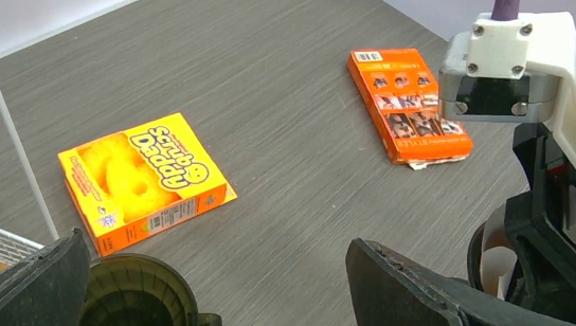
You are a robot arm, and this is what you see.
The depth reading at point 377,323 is 123 millimetres.
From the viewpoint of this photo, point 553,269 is 207 millimetres away.
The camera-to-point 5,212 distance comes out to 413 millimetres.
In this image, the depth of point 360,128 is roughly 587 millimetres.
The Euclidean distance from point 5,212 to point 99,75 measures 210 millimetres.
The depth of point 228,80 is 589 millimetres.
